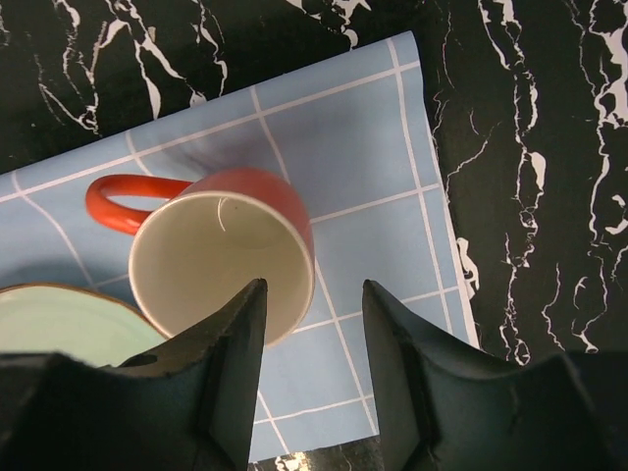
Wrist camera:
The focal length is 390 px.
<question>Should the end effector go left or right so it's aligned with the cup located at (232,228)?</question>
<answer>Should be left.</answer>
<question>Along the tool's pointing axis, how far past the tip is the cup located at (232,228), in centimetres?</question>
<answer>It's 9.2 cm.</answer>
